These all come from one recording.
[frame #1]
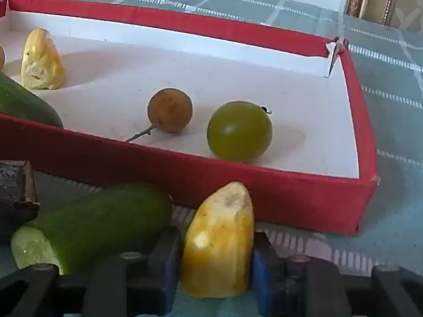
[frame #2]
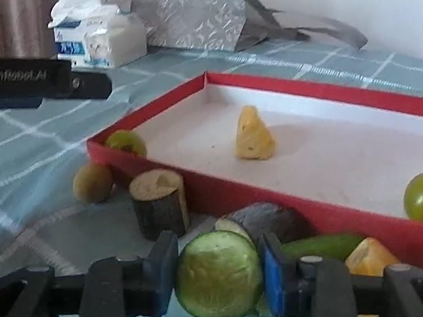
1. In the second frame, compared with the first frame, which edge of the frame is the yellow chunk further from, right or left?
Left.
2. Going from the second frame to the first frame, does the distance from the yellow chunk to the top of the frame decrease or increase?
Decrease.
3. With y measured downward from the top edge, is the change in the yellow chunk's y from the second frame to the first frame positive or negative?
Negative.
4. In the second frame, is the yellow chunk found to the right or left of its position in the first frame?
Right.
